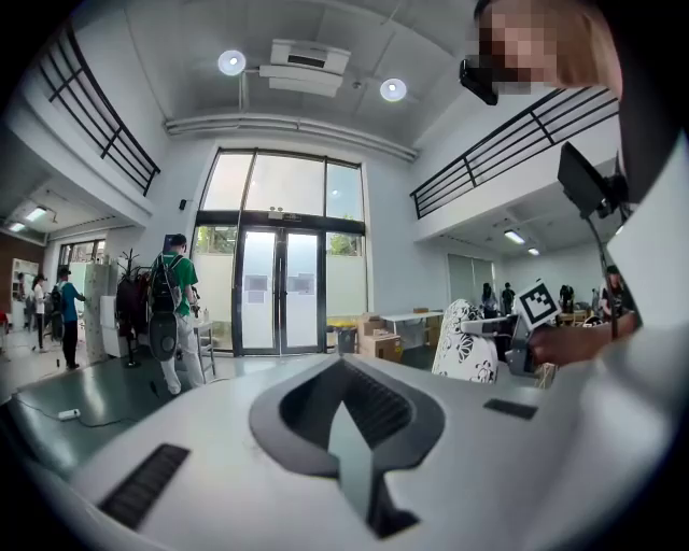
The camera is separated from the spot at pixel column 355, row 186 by 369 cm.
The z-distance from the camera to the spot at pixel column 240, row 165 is 287 cm.
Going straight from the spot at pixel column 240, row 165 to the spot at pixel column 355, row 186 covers 273 cm.
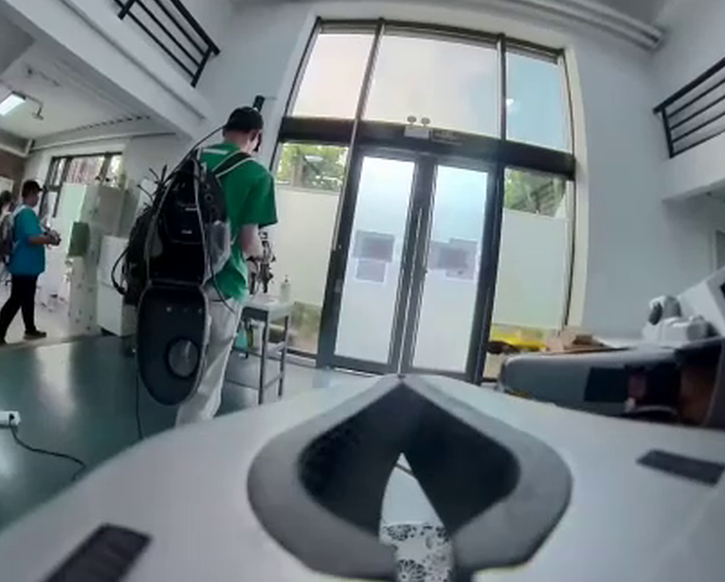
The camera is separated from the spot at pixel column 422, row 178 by 265 cm.
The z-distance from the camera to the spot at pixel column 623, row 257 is 208 cm.
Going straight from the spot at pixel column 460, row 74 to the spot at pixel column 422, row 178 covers 152 cm.
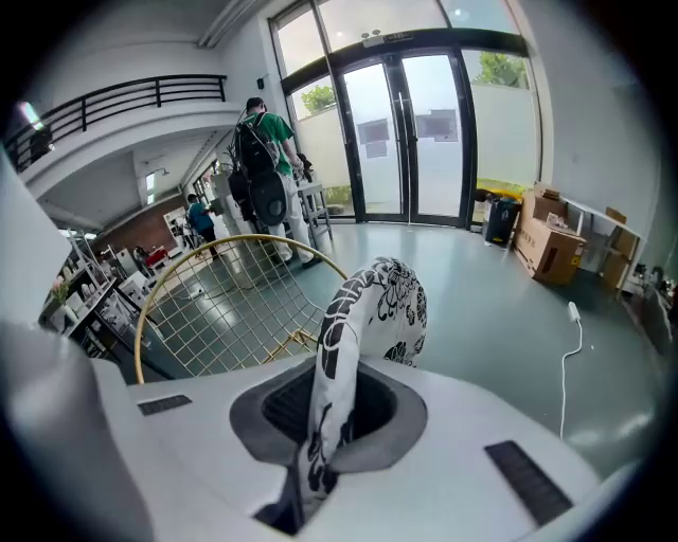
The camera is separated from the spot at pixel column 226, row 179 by 269 cm.
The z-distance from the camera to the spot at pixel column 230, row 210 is 300 cm.
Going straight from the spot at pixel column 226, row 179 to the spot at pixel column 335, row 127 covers 242 cm.
